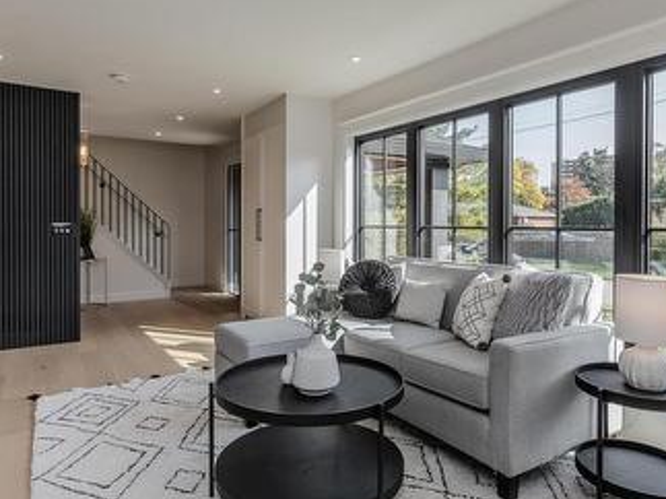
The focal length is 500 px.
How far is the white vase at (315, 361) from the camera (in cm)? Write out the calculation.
Endpoints: (315, 334), (315, 396)
True size ≈ 26.3 cm
Size in pixels = 396 − 334 = 62 px
Depth = focal length × true size ÷ size in pixels = 500 × 26.3 ÷ 62 = 212.1 cm
